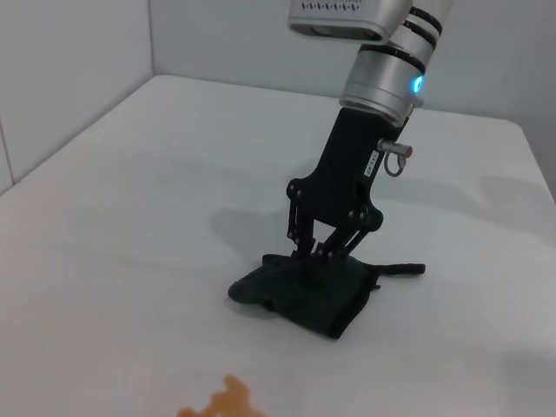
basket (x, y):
Basket not found
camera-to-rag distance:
44cm
